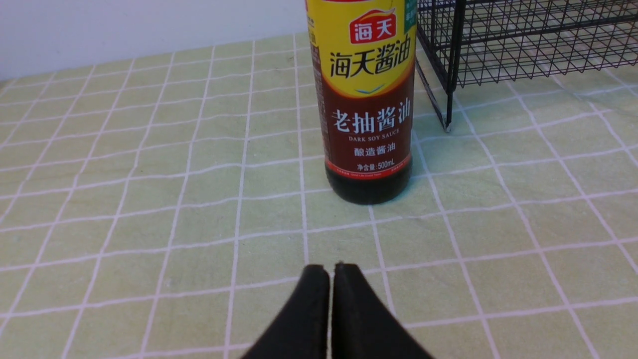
Looking at this photo, what's the depth of point [512, 254]? (in mm) Tell me briefly.
Approximately 285 millimetres.
At what distance from the camera does point [426, 151] appear? (in mm) Tell me briefly.
Depth: 367 millimetres.
What's the camera depth reading for point [522, 280]? (in mm) Tell me briefly.
The camera is 270 millimetres from point [522, 280].
Can you tell how much farther the camera is from point [555, 98] than from point [375, 39]? (in mm) Tell me briefly.
I'd say 165 millimetres.
Distance of point [172, 181] from the lens? (in mm) Tell me briefly.
Roughly 370 millimetres.
distance camera point [139, 182]
(in mm) Tell me briefly.
I'd say 374 millimetres.
Give me the direct distance from point [375, 39] to point [172, 181]. (in mm) Tell me briefly.
Roughly 214 millimetres.
